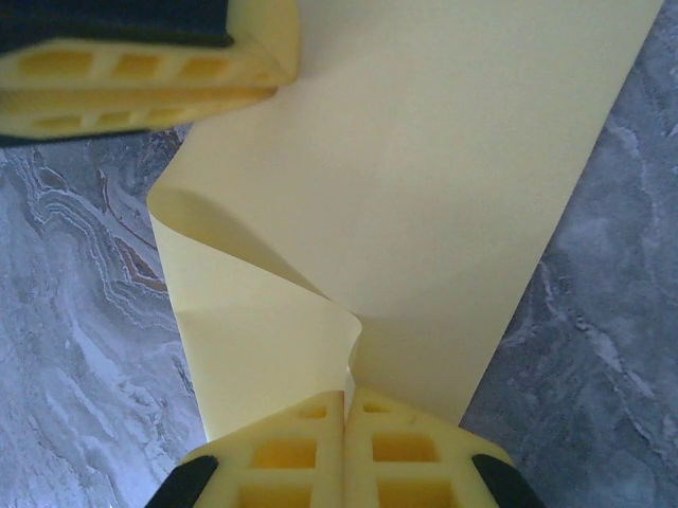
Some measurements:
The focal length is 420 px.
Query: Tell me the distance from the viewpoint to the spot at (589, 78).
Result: 8.2 centimetres.
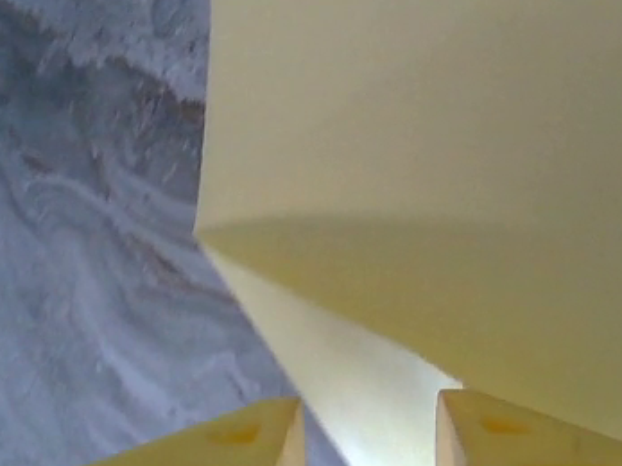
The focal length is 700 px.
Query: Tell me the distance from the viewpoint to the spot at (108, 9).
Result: 17.1 centimetres.
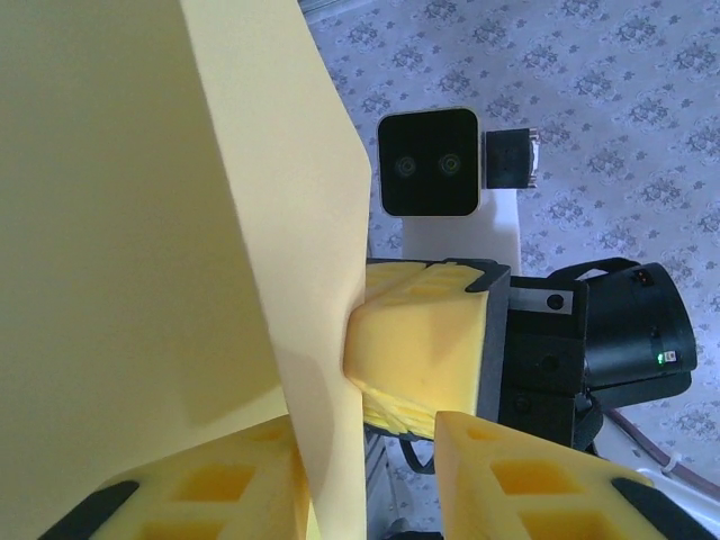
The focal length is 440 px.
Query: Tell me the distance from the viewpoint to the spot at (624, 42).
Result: 60.9 centimetres.
